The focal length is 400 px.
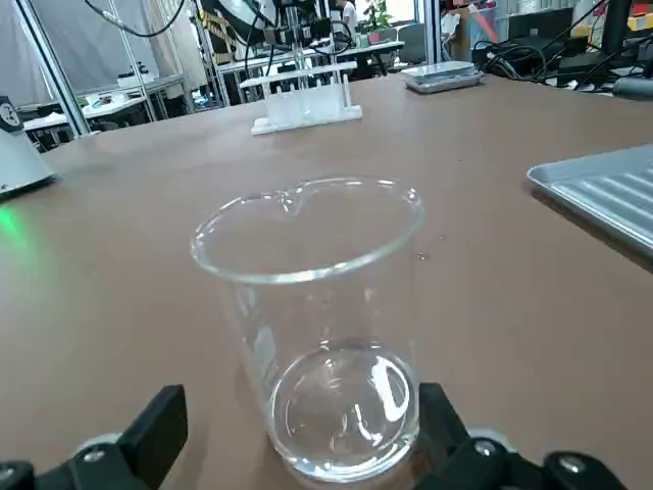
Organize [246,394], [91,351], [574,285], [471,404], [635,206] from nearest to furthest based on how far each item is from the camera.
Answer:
1. [471,404]
2. [246,394]
3. [574,285]
4. [91,351]
5. [635,206]

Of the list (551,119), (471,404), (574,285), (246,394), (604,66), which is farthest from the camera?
(604,66)

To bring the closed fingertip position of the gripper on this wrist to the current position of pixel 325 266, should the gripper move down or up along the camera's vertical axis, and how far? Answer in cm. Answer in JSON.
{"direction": "up", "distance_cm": 4.2}

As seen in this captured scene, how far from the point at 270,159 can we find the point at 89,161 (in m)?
0.50

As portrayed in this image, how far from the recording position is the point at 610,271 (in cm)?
23.5

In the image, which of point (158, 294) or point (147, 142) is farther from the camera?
point (147, 142)

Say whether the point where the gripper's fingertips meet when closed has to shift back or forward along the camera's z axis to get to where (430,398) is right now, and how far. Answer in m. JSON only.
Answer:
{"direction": "back", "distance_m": 0.032}

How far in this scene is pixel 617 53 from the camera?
0.80 m

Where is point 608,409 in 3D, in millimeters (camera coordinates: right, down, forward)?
(114, 66, 159)

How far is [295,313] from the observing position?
0.693ft

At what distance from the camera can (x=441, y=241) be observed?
300mm

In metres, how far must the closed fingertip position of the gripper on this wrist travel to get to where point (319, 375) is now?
0.04

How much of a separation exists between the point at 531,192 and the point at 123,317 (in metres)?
0.35

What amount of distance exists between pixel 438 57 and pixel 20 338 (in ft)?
4.46

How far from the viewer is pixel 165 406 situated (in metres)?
0.12

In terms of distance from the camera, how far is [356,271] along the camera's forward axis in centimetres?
22.6

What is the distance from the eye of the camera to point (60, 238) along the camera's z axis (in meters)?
0.45

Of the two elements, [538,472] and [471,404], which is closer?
[538,472]

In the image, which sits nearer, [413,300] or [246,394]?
[246,394]

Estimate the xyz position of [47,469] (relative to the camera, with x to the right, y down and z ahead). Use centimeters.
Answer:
(-12.7, 10.1, 17.8)

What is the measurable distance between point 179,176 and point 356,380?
515 millimetres

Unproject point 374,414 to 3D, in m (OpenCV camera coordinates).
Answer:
(0.020, 0.073, 0.170)

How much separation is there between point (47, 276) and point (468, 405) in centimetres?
37.6

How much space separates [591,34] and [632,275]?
1.01m

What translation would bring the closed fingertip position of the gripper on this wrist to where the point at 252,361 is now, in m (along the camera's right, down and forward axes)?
(-0.031, 0.006, 0.052)

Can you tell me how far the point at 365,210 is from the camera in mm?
282

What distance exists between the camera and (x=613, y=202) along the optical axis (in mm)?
301
